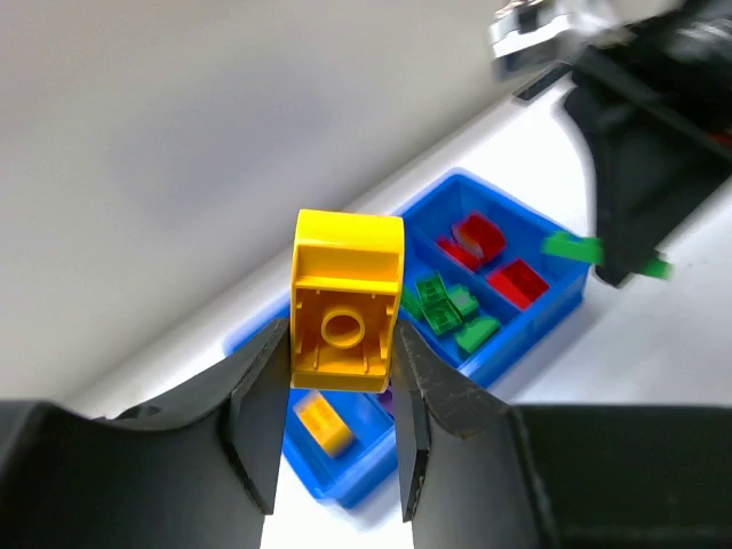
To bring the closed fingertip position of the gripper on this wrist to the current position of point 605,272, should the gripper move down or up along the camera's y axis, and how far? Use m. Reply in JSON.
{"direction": "up", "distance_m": 0.020}

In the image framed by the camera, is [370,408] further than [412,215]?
No

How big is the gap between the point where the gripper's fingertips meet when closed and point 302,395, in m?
0.37

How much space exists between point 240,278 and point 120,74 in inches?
11.94

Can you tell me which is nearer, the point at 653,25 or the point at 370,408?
the point at 653,25

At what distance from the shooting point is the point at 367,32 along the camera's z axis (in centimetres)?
53.5

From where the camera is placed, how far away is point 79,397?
0.59 m

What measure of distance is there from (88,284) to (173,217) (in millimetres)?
124

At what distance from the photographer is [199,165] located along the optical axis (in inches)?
20.20

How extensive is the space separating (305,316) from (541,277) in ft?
1.43

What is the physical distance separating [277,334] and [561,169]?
1.940ft

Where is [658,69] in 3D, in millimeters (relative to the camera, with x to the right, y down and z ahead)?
(145, -101, 214)

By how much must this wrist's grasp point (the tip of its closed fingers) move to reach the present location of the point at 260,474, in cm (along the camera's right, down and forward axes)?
(-1.6, 2.6, -5.2)

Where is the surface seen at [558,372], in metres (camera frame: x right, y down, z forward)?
(0.205, 0.095, 0.454)

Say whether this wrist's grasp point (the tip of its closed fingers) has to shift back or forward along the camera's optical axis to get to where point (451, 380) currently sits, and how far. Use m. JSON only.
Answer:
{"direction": "back", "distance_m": 0.057}

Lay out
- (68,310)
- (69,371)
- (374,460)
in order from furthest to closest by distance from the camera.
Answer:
(69,371)
(68,310)
(374,460)

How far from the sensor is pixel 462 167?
656 millimetres

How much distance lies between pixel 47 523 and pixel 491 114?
0.76 m

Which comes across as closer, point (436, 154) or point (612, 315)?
point (612, 315)

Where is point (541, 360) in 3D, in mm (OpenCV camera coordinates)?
(192, 85, 466)

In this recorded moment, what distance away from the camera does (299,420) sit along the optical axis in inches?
19.00

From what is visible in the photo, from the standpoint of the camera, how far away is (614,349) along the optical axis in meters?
0.45

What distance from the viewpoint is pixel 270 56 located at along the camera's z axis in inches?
19.15

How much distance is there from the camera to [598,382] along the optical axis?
439 mm

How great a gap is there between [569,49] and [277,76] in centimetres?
34.4

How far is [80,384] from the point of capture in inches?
23.43

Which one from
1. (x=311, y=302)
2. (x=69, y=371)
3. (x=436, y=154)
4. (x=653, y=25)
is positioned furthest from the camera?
(x=436, y=154)
